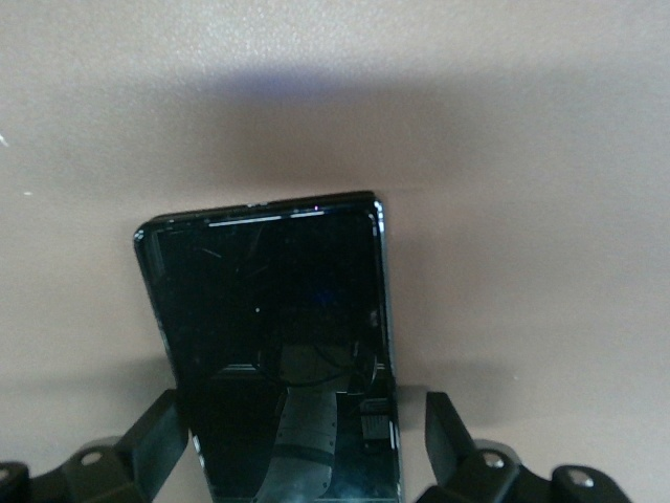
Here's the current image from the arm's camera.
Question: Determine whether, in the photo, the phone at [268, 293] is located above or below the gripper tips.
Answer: above

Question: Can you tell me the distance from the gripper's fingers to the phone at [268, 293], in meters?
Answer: 0.064

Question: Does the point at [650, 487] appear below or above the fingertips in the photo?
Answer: below

